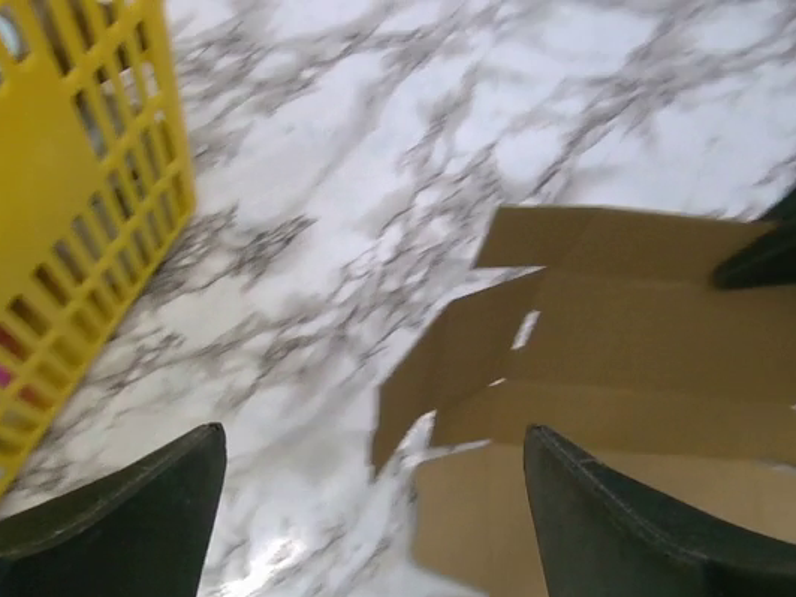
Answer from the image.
To keep a napkin apart from the yellow basket located at (56, 178), which side of the photo, right or left, should it be placed on?
Right
After a vertical flip of this frame, where would the yellow basket located at (56, 178) appear: right or left?
Left
